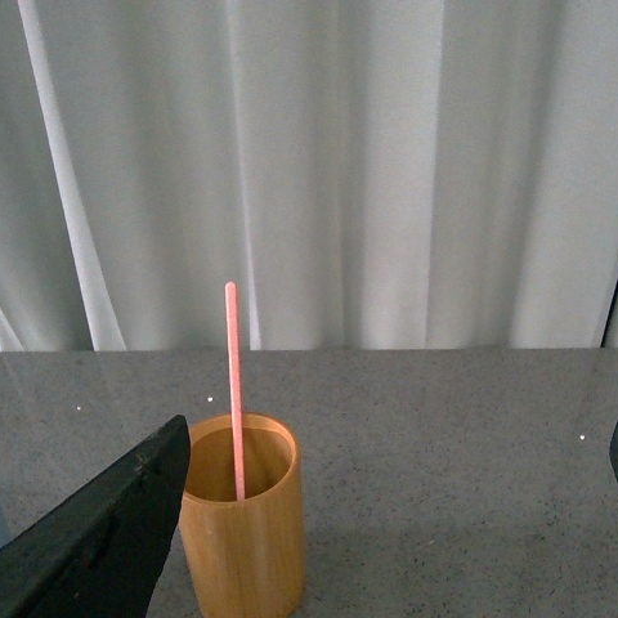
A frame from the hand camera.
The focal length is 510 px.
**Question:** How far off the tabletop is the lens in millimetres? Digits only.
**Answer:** 358

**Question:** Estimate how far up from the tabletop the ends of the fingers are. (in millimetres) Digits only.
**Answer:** 289

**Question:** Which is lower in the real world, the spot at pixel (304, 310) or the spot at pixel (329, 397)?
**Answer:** spot at pixel (329, 397)

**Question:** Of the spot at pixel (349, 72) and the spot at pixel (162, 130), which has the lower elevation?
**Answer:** spot at pixel (162, 130)

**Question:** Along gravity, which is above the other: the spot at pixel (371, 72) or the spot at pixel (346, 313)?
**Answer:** spot at pixel (371, 72)

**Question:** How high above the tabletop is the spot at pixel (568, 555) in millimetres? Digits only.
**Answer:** 0

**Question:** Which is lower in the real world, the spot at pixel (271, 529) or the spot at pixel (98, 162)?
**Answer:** spot at pixel (271, 529)

